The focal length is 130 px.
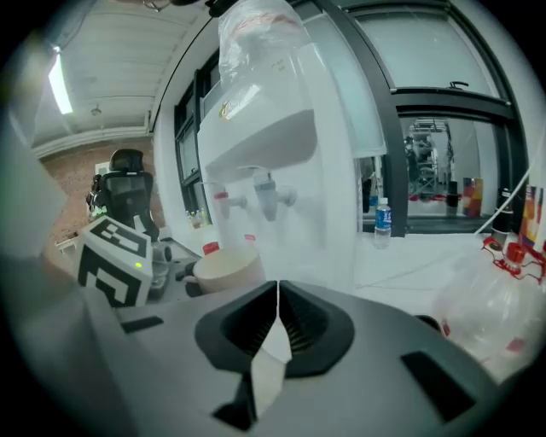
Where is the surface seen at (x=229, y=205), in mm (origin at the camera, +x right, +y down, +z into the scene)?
(-82, -22, 217)

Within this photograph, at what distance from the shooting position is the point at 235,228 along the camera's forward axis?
10.62 inches

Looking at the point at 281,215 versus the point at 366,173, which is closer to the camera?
the point at 281,215

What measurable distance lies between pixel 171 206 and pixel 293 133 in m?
2.360

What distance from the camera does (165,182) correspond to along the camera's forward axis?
5.374 ft

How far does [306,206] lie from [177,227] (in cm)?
235.8

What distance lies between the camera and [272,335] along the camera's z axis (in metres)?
0.260

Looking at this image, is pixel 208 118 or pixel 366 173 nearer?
pixel 208 118

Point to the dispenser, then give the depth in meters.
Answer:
(273, 145), 0.151 meters

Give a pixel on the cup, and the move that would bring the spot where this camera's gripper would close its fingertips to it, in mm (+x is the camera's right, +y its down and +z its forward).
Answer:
(226, 269), offset (-51, 7, 32)

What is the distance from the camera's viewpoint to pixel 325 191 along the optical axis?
11.7 centimetres

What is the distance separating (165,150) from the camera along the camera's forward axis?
1.571 meters

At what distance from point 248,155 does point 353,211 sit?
15.8 centimetres

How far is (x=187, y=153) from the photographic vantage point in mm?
1630

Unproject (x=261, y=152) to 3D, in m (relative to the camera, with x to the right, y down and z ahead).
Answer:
(-0.020, -0.091, 0.166)

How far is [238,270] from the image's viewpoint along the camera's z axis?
134 millimetres

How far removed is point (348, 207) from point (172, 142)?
8.876 ft

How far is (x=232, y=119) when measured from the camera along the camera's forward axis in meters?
0.156

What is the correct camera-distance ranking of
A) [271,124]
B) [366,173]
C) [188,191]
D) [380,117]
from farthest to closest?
[188,191], [366,173], [380,117], [271,124]
